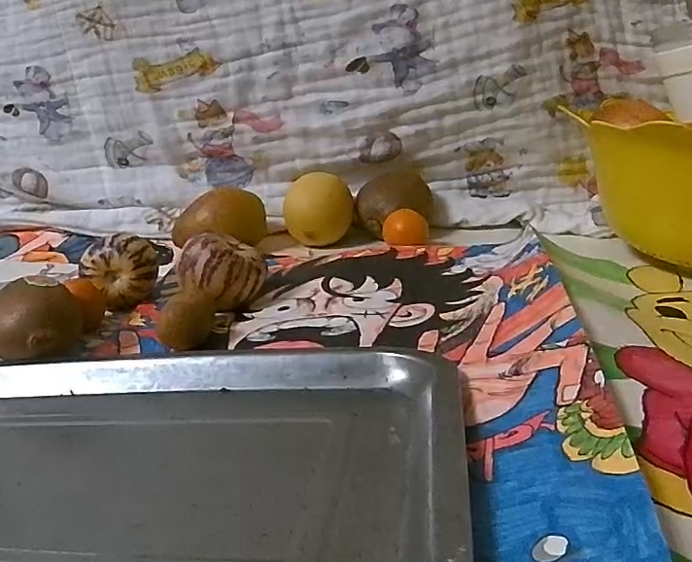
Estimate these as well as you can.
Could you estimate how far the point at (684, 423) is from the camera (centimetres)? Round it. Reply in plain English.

24 centimeters from the camera.

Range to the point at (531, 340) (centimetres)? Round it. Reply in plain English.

The point at (531, 340) sits about 32 centimeters away.

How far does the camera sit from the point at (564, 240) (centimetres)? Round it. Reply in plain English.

Somewhere near 55 centimeters.

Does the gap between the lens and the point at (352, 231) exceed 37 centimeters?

yes

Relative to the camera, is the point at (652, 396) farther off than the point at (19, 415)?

no

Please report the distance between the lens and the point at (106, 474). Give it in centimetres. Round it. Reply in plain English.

Looks like 26 centimeters.

